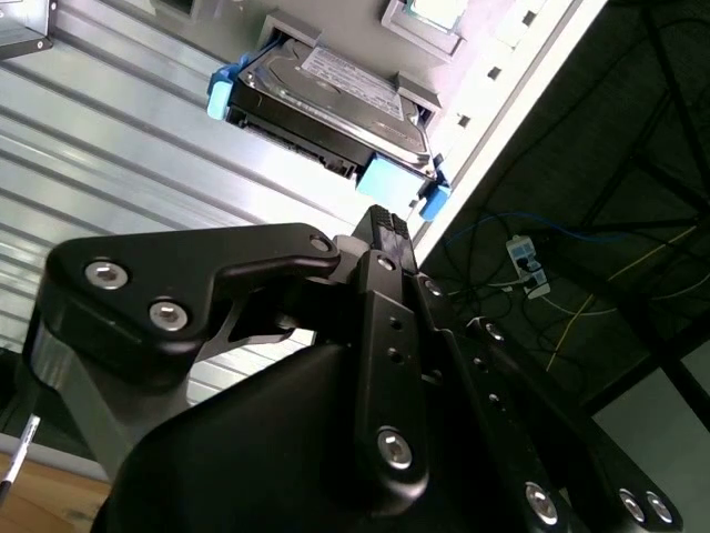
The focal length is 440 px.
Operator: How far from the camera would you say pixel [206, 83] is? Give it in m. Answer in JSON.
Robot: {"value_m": 0.335}
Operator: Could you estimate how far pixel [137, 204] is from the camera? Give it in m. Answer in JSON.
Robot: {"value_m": 0.396}
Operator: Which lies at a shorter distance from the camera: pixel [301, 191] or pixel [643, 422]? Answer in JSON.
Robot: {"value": "pixel [301, 191]"}
